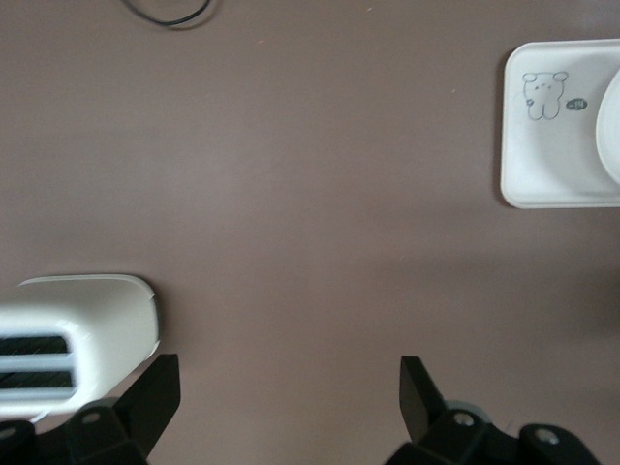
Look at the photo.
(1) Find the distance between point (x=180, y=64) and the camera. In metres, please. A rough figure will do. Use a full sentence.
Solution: The camera is separated from point (x=180, y=64) by 0.53 m.
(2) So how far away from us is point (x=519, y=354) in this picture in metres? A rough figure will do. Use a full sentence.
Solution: From where the picture was taken, point (x=519, y=354) is about 0.56 m away.
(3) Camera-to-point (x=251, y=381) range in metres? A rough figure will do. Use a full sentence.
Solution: The distance from the camera to point (x=251, y=381) is 0.58 m.
